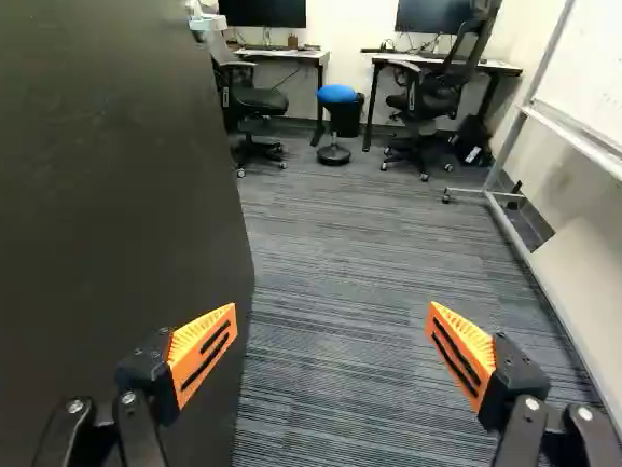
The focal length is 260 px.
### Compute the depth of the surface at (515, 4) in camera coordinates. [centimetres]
about 220.6 centimetres

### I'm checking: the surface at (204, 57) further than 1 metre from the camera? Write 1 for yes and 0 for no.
0

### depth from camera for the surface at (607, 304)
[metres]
about 0.886 metres

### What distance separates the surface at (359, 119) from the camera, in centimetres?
about 293.7 centimetres

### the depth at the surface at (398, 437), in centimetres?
about 78.3 centimetres

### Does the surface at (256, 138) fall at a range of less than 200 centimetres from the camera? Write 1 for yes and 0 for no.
0

